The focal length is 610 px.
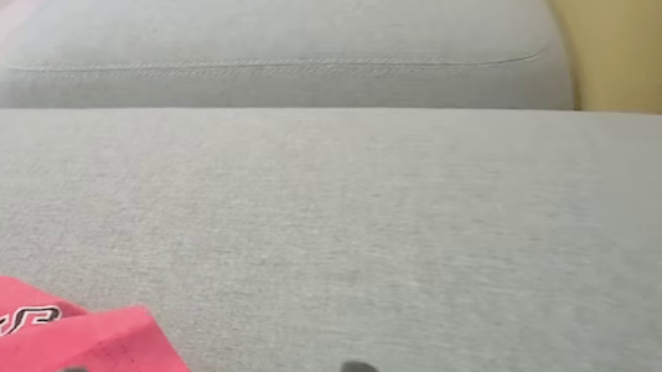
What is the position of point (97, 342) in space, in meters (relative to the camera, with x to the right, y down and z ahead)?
(-0.068, 0.045, 0.168)

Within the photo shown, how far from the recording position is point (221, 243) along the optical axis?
0.267 metres

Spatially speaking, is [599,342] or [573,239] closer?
[599,342]

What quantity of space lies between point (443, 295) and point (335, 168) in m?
0.107

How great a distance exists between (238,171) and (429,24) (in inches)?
12.90

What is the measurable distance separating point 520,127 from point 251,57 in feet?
0.906

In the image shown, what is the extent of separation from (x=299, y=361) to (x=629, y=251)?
5.72 inches

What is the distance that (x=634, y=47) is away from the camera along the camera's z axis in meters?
0.550

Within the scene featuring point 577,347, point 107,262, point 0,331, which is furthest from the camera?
point 107,262

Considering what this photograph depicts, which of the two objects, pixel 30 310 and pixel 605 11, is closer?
pixel 30 310

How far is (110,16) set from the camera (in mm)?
624

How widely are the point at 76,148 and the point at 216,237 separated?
0.141 meters

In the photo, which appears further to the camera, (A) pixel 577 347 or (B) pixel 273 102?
(B) pixel 273 102

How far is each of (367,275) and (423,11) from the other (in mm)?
410

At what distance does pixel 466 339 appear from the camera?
8.76 inches

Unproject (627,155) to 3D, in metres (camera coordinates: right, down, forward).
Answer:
(0.145, -0.012, 0.346)

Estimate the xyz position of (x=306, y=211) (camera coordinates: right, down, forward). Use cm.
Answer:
(-1.1, 1.2, 29.1)

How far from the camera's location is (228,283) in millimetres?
244

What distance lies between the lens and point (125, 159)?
0.342 m

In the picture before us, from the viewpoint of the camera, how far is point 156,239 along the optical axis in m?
0.270

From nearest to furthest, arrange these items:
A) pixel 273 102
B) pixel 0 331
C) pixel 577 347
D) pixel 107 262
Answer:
pixel 0 331, pixel 577 347, pixel 107 262, pixel 273 102

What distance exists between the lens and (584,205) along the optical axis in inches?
11.79

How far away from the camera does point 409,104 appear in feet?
1.877
